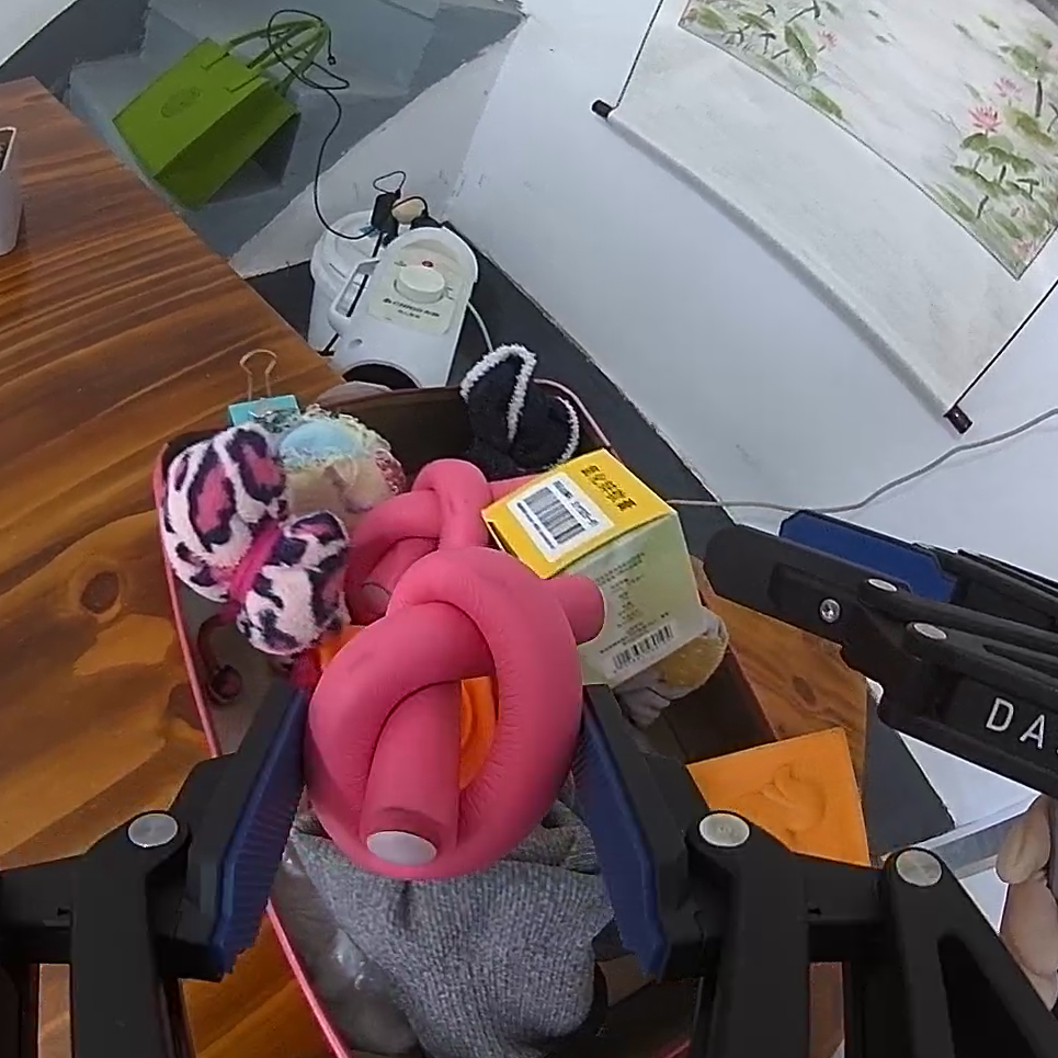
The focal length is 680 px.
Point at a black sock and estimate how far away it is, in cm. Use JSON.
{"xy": [523, 409], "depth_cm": 26.6}
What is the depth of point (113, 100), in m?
1.219
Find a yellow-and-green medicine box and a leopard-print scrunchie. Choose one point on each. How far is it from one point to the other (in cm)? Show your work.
Yellow-and-green medicine box: at (594, 557), depth ~ 17.4 cm
Leopard-print scrunchie: at (254, 535), depth ~ 17.9 cm
Offset in the image plane ~ 9.1 cm
Depth offset = 17.9 - 17.4 = 0.5 cm
Straight-line distance = sqrt(offset in the image plane**2 + depth offset**2) = sqrt(9.1**2 + 0.5**2) = 9.1 cm
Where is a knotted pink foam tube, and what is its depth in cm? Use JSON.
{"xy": [463, 667], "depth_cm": 11.6}
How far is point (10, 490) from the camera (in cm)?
25.4
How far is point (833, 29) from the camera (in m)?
0.633
